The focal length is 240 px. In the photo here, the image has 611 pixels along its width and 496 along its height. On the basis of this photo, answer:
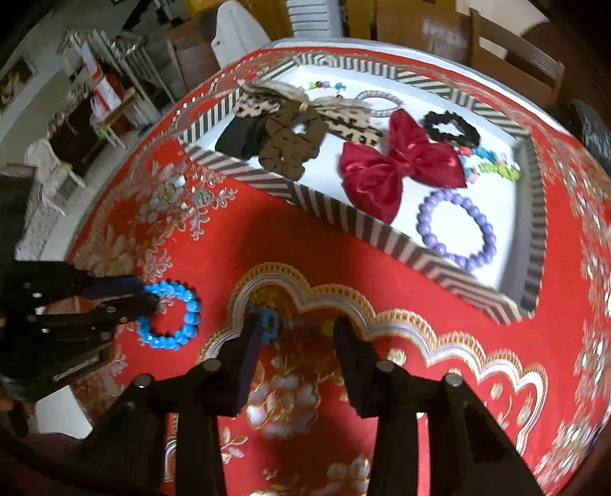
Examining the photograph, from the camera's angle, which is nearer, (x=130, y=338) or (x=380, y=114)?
(x=130, y=338)

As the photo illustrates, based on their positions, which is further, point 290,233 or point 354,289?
point 290,233

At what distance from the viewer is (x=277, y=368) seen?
13.8 centimetres

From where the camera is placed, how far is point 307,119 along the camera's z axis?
0.183 m

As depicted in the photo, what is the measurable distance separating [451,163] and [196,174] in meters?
0.243

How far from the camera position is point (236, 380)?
72 millimetres

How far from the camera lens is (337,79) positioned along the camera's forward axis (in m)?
0.251

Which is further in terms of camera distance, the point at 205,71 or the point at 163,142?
the point at 205,71

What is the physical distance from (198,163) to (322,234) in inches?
6.47

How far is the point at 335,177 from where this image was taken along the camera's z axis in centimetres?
18.2

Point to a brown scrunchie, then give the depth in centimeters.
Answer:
(294, 145), 17.8 centimeters

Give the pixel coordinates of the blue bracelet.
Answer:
(170, 316)

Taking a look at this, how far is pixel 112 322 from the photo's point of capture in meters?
0.113

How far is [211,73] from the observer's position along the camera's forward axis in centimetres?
71.6

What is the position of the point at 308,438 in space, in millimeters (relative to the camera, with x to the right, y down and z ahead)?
(9, 113, 116)

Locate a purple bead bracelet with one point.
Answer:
[455, 228]

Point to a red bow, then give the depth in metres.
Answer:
(396,168), 0.155 metres

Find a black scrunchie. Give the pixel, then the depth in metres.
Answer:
[450, 127], 0.187 metres

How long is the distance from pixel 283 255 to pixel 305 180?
6.8 centimetres

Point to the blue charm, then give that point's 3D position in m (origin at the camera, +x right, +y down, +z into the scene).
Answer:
(271, 320), at (-0.015, 0.039, 0.147)

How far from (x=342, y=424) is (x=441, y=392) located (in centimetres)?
8.3

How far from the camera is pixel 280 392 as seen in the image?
0.432 ft

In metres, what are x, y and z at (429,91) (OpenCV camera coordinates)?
(0.163, -0.204, 0.192)
